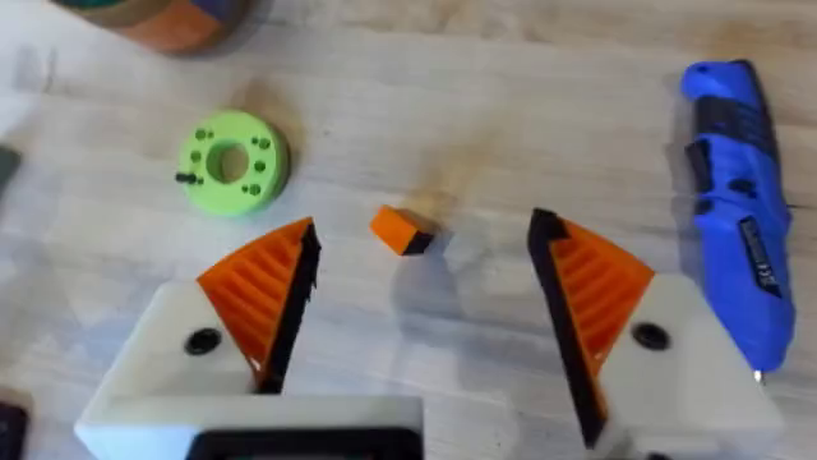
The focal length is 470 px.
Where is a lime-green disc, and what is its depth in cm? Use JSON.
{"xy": [231, 132], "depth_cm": 38.1}
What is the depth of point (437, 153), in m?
0.37
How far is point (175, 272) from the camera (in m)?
0.40
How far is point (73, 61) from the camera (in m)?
0.44
